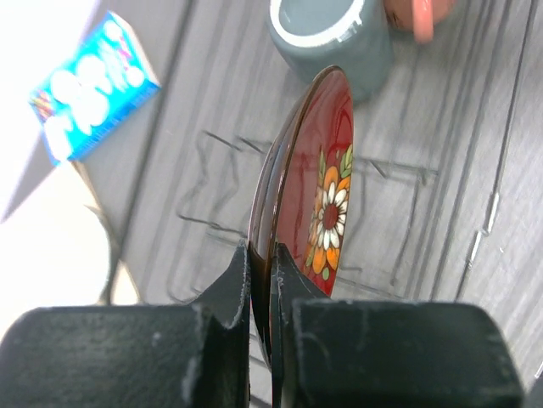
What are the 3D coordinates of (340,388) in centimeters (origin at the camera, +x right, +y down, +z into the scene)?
(0.6, 1.6, 3.0)

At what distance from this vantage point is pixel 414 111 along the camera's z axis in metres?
0.309

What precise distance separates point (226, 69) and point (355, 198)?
225 millimetres

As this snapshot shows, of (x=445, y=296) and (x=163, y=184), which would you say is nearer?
(x=445, y=296)

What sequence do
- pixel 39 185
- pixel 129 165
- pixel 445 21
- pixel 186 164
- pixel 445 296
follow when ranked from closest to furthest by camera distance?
pixel 445 296
pixel 445 21
pixel 186 164
pixel 129 165
pixel 39 185

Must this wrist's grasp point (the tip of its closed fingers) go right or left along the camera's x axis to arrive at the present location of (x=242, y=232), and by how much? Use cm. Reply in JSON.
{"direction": "left", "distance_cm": 2.9}

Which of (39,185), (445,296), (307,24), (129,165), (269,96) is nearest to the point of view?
(307,24)

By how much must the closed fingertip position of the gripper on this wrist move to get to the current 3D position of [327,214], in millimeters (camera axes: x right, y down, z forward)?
(38, -13, 57)

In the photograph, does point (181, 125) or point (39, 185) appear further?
point (39, 185)

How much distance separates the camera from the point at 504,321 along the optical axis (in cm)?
25.9

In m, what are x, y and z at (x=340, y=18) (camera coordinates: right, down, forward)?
(0.048, -0.132, 0.233)

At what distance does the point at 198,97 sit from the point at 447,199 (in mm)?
305

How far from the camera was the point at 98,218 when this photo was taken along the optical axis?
1.459 ft

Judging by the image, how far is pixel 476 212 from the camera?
10.92 inches

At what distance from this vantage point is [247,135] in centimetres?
37.9

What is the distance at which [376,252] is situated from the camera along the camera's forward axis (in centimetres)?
30.5

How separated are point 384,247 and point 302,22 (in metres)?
0.200

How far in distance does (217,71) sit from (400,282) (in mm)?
317

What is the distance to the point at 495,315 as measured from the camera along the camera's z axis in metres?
0.262

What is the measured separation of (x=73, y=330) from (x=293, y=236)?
0.447ft

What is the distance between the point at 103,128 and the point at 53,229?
0.162 metres

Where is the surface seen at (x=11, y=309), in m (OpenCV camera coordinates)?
(-0.390, 0.155, 0.492)

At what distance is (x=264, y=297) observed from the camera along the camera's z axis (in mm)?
114

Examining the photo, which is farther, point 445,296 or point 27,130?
point 27,130

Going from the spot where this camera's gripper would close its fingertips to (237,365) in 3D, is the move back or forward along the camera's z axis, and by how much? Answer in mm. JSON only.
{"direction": "back", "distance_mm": 92}

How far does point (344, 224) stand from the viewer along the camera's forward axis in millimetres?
233

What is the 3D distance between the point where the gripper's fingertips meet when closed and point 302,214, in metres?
0.032
